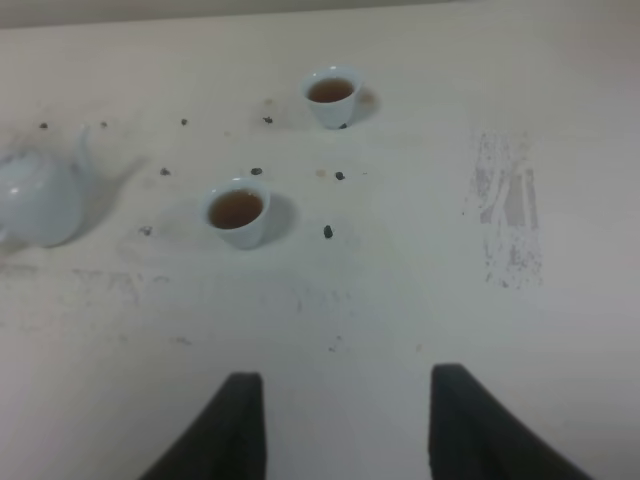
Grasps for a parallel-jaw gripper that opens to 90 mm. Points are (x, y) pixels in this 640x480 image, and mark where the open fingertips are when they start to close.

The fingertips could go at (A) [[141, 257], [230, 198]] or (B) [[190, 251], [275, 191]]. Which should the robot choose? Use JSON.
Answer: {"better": "B", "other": "slips"}

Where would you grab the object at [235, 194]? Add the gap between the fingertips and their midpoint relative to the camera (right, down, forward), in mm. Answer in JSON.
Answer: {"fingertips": [[195, 242], [287, 210]], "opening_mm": 79, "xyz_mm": [-62, -14, 486]}

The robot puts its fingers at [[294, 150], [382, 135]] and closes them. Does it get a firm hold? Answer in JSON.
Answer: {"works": false, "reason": "misses"}

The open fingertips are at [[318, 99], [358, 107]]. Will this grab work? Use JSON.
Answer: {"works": false, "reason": "too_narrow"}

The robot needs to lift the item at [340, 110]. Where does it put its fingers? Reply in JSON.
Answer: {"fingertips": [[292, 115], [376, 101]]}

